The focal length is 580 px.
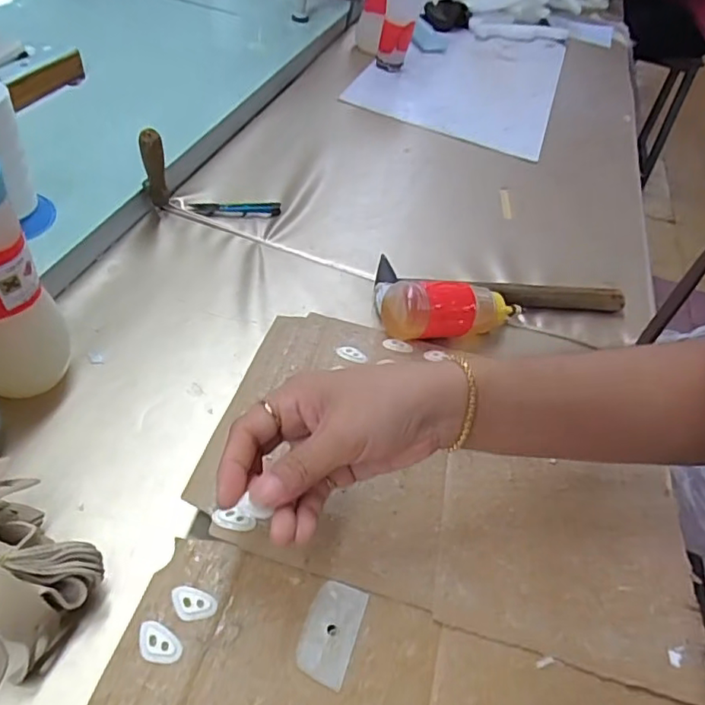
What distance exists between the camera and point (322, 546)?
1.156 ft

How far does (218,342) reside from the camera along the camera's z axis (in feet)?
1.615

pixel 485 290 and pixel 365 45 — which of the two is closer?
pixel 485 290

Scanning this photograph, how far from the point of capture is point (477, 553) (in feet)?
1.219

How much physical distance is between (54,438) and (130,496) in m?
0.072

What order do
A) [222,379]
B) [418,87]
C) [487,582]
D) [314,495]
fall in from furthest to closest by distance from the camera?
[418,87], [222,379], [487,582], [314,495]

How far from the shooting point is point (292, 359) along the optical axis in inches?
18.36

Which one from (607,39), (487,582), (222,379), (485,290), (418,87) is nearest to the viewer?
(487,582)

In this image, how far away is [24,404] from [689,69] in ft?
7.491

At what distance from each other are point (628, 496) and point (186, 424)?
1.072 ft

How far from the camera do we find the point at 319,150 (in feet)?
2.418

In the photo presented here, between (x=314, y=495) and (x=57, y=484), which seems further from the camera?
(x=57, y=484)

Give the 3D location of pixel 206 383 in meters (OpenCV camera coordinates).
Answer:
(-0.117, 0.025, 0.460)

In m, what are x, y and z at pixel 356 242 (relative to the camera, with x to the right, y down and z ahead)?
(0.003, -0.118, 0.624)

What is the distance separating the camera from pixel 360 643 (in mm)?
322

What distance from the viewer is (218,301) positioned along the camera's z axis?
526 mm

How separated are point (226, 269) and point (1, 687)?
368 millimetres

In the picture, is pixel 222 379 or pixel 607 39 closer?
pixel 222 379

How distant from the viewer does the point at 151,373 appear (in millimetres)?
453

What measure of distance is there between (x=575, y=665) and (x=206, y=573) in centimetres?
21.4

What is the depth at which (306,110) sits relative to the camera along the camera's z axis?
2.508ft

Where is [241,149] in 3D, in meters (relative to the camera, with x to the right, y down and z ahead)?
(-0.139, -0.254, 0.712)

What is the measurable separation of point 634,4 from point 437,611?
2.002m
